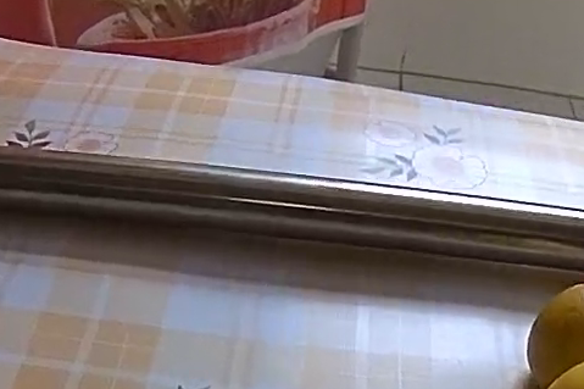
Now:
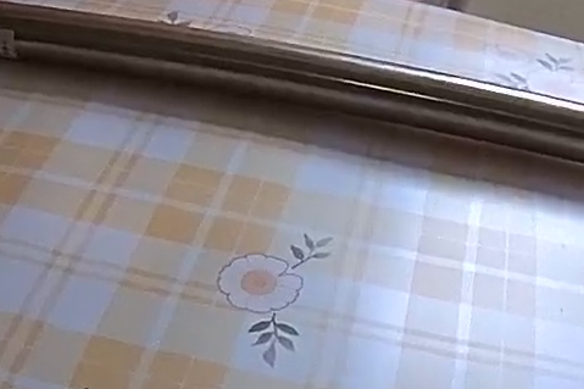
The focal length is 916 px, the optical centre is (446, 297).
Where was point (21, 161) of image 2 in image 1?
out of view
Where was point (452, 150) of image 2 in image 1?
[335, 260]
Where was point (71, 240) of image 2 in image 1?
out of view
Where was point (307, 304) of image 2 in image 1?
out of view
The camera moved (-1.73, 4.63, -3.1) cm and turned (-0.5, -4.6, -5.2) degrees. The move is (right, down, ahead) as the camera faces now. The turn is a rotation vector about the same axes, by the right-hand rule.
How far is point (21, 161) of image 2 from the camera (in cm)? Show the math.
In image 1: out of view, so can't triangulate
Estimated depth ≈ 35.6 cm
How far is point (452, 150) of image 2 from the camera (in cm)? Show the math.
In image 1: (335, 260)
Lens distortion: small
With the camera's turn undone = (335, 260) rotated by (0.5, 4.6, 5.2) degrees = (413, 246)
Shift in y = 246 - 150 = 96 px
Pixels from centre = 246 - 297 = -51 px
Depth = (focal length * move down - pixels from centre * move ahead) / shift = (916 * 4.63 - (-51) * (-3.1)) / 96 = (4241.08 - 158.1) / 96 = 4082.98 / 96 = 42.5 cm
